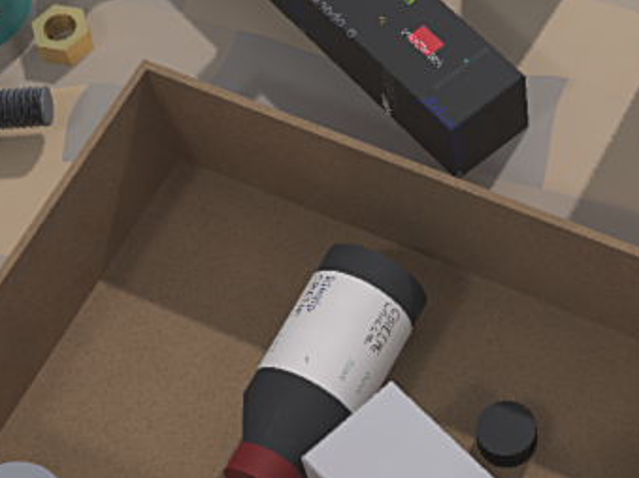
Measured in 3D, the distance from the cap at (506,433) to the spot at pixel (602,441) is 43 millimetres.
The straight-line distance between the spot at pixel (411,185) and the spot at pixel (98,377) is 167 millimetres.
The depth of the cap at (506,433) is 795 millimetres.
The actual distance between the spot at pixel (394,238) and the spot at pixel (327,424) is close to 117 millimetres.
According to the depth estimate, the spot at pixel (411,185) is 810 millimetres from the camera.
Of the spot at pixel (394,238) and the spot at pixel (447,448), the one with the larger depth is the spot at pixel (394,238).
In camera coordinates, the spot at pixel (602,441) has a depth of 801 millimetres.
